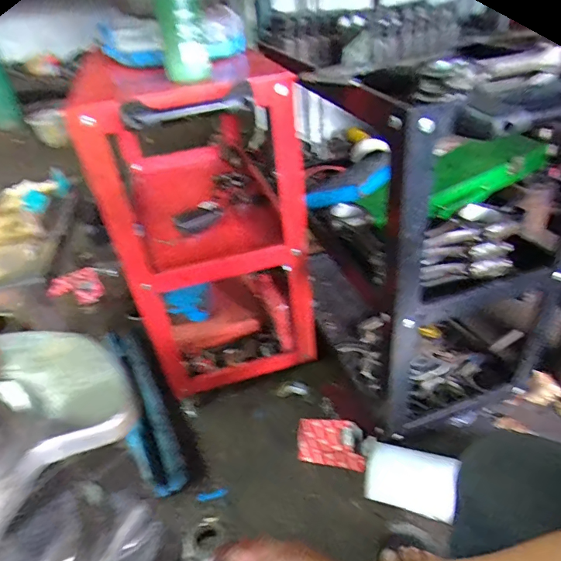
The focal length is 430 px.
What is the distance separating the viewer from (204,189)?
1.18 meters

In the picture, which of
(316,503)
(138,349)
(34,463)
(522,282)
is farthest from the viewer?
(138,349)

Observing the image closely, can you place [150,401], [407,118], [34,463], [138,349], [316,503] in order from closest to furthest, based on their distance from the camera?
[34,463] < [407,118] < [316,503] < [150,401] < [138,349]

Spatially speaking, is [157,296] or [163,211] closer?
[157,296]

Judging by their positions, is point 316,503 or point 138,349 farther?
point 138,349

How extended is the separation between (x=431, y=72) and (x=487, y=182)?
17.21 inches

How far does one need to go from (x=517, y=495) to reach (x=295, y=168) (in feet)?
1.87

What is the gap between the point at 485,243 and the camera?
2.272 ft

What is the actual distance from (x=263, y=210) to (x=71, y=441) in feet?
3.09

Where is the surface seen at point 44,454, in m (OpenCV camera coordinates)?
(-0.109, 0.080, 0.199)

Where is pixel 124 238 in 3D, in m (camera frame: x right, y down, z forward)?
(-0.265, -0.072, 0.732)

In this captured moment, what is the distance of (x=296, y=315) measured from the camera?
3.157 ft

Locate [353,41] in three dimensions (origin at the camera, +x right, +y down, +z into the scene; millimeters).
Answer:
(131, -427, 771)

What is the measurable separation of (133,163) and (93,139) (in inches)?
26.04

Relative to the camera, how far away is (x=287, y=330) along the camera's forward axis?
3.266 feet

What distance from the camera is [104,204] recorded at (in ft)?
2.29

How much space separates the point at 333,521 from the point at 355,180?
77.1 cm

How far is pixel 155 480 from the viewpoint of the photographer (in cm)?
85.1

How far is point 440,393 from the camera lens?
946 millimetres

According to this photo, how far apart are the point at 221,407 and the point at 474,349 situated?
2.004 feet

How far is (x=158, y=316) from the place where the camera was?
83.4 centimetres

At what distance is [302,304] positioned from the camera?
93.6cm
